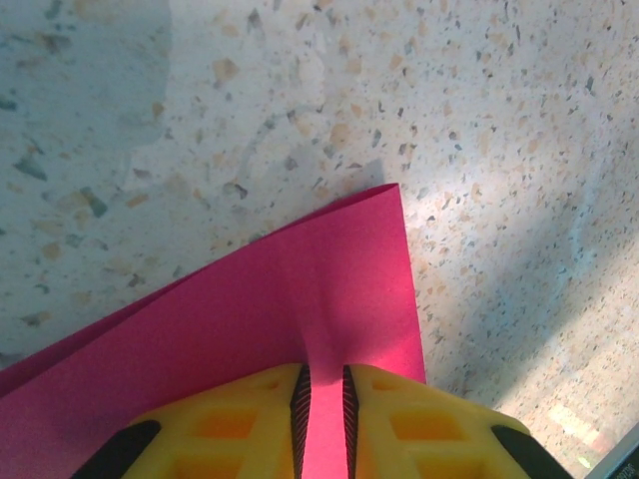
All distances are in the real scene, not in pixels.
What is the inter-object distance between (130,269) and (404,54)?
2.56 inches

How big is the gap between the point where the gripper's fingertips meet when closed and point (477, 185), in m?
0.064

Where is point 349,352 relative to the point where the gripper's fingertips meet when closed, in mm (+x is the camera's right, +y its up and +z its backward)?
(6, 6, -2)

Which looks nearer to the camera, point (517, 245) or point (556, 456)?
point (517, 245)

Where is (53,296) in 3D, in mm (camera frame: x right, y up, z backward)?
(-41, -9, -59)

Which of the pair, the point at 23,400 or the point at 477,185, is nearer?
the point at 23,400

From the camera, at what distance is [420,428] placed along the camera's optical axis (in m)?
0.069

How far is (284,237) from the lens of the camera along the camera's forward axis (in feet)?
0.246

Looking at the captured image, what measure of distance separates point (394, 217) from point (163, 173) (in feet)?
0.162

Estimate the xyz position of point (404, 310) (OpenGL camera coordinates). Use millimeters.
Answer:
(22, -19, -100)

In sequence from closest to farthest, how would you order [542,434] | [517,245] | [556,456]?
[517,245] < [542,434] < [556,456]

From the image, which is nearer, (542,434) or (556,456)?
(542,434)

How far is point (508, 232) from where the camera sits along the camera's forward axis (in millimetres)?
118

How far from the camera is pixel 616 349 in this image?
21.6cm

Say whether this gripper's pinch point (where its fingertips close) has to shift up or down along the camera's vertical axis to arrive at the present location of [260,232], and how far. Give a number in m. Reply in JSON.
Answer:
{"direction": "up", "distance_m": 0.036}

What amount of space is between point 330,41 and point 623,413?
341 millimetres

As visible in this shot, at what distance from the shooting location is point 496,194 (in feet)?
0.354

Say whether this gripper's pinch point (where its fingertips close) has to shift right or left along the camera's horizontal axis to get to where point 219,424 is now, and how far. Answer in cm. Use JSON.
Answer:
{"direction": "left", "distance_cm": 1.9}

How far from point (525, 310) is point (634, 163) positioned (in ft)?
0.233

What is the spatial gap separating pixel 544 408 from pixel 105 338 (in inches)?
8.00

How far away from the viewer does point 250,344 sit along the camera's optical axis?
7.9 cm

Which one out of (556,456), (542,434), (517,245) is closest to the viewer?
(517,245)

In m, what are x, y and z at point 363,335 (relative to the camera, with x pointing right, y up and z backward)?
(0.011, -0.024, -0.096)

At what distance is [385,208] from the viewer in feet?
0.278

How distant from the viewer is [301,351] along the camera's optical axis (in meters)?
0.087

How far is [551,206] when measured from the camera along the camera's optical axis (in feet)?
0.413
